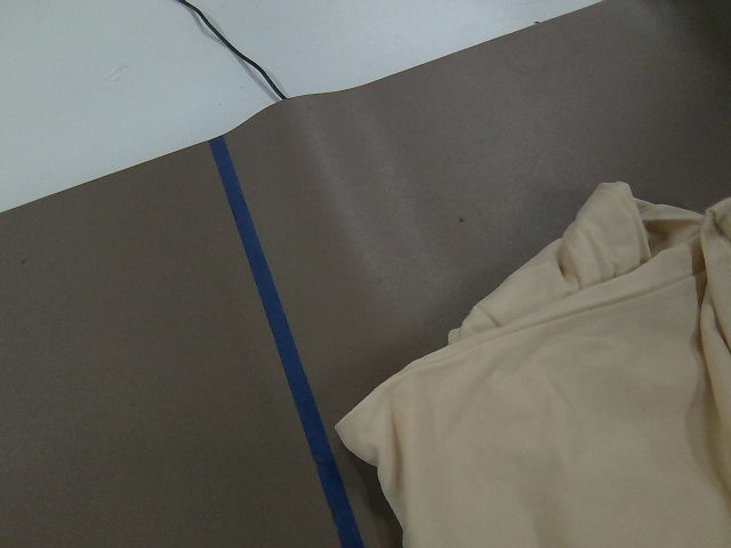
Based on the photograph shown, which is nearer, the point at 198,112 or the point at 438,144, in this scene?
the point at 438,144

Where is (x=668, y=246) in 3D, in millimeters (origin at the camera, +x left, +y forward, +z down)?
(-166, 291, -17)

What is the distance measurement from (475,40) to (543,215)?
0.257 metres

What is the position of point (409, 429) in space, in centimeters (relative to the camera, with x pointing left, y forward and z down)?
(-2.1, 25.5, 7.3)

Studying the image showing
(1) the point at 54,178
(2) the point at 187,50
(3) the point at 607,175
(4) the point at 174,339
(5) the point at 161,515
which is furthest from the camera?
(2) the point at 187,50

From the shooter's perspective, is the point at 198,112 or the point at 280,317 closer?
the point at 280,317

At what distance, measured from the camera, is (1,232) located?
1.086ft

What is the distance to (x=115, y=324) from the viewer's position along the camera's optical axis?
0.304m

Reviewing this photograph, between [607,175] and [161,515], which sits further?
[607,175]

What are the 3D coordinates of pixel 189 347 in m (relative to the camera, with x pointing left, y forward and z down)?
(0.099, 0.296, 0.039)

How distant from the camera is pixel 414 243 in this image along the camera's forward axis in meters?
0.311

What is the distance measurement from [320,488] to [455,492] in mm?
67

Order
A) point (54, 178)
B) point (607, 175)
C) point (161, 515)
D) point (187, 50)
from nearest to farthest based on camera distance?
point (161, 515), point (607, 175), point (54, 178), point (187, 50)

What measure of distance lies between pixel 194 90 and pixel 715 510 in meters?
0.495

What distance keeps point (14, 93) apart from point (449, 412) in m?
0.508

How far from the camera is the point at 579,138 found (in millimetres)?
329

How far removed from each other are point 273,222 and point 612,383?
0.209 meters

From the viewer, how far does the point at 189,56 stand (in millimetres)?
509

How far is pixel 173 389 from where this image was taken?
288 mm

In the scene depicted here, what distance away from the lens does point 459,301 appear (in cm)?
29.8

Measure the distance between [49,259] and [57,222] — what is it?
0.084 ft

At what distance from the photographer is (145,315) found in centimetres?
30.5

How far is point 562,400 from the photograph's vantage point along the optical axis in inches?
10.82
